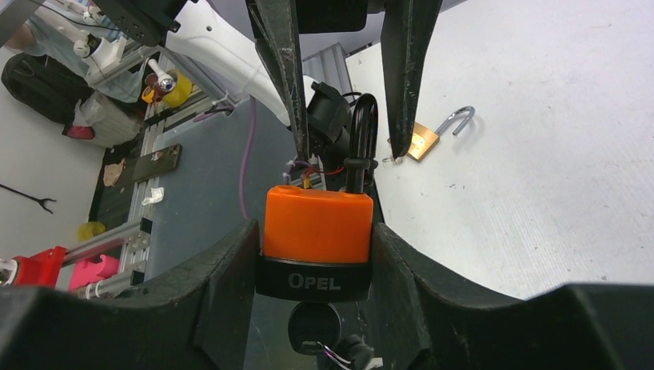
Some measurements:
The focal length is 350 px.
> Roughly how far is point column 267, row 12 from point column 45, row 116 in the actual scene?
258.2 cm
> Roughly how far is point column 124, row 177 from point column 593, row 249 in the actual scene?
246.2 cm
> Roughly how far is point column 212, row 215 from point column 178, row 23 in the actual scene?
38.1 cm
